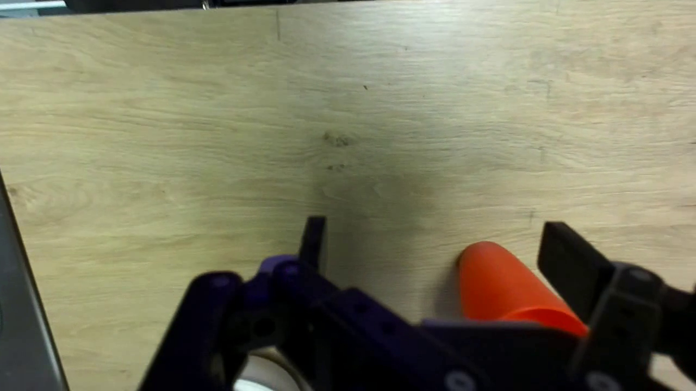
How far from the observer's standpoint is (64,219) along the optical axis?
413mm

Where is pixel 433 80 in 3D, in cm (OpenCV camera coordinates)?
(7.3, -10.3, 35.2)

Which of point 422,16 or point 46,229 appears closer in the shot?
point 422,16

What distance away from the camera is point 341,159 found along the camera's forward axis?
0.38 meters

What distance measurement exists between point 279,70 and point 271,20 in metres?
0.04

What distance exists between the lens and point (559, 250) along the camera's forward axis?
0.476 ft

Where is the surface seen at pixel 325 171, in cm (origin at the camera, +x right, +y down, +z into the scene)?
(-2.3, -2.5, 38.2)

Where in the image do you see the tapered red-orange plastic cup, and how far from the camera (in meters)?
[505, 288], 0.290 meters

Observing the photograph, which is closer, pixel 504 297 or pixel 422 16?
pixel 504 297

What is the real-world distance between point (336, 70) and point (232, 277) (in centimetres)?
27.9

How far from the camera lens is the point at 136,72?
36.5 cm

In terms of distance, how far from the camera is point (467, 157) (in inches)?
14.63

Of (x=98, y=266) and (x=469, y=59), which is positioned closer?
(x=469, y=59)

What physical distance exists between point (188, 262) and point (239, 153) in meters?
0.13

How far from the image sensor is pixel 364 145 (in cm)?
37.3

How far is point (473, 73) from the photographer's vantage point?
1.144ft

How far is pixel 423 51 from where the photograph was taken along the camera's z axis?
346mm

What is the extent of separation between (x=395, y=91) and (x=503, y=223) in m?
0.17
